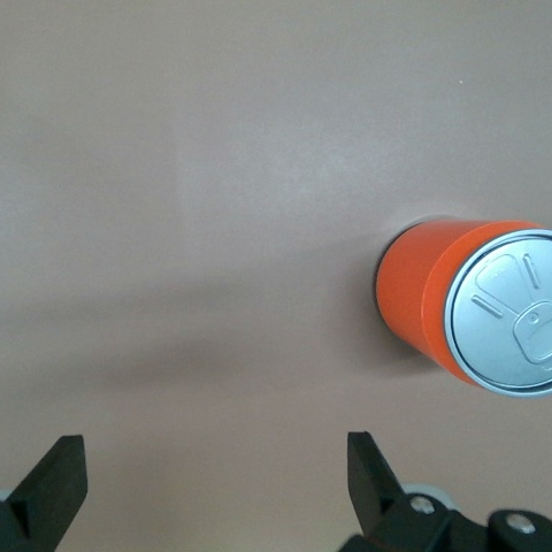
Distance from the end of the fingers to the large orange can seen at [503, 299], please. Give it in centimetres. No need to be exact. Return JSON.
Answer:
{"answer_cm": 37}
